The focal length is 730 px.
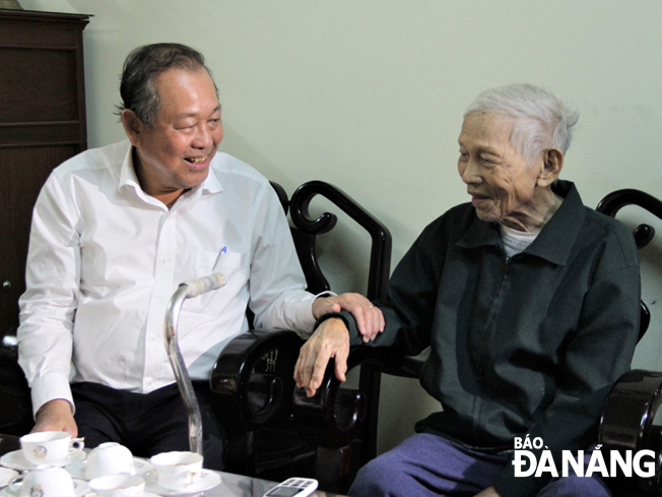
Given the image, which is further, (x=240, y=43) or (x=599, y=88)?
(x=240, y=43)

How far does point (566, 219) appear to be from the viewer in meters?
1.55

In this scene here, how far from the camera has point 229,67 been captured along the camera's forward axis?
241 cm

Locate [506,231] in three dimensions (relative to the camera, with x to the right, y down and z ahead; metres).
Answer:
(0.39, -0.04, 1.65)

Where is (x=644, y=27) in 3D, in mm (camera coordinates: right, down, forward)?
(758, -533, 1775)

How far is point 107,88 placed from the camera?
2676 millimetres

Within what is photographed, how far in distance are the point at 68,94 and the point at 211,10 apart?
2.08ft

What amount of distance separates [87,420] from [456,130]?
122 cm

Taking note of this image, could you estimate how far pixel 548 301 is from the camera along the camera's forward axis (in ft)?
5.06

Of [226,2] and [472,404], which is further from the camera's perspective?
[226,2]

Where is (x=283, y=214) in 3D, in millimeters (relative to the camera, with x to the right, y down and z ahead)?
(-133, -94, 2061)

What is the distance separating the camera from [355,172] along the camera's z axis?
7.28 feet

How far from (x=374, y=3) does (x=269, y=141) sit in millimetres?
549

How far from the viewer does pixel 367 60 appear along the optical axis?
215 cm

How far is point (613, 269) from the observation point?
4.83ft

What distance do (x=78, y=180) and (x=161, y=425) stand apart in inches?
26.6

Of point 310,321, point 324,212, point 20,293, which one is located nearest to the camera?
point 310,321

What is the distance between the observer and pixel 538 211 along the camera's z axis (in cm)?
160

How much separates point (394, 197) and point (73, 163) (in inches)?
35.5

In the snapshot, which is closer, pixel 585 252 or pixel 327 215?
pixel 585 252

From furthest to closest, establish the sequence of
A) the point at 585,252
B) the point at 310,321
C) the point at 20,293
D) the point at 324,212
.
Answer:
the point at 20,293 > the point at 324,212 > the point at 310,321 > the point at 585,252

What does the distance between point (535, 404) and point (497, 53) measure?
37.3 inches

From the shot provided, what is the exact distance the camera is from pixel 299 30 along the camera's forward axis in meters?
2.26
